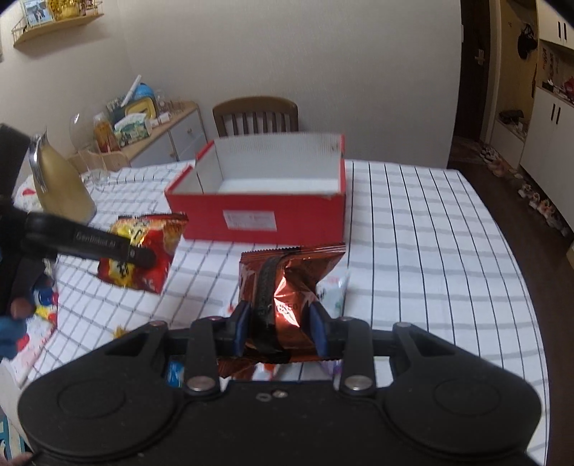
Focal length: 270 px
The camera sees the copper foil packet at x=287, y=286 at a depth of 0.131m.
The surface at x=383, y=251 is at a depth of 0.395m.
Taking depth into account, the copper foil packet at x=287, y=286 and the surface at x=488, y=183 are 2.459m apart.
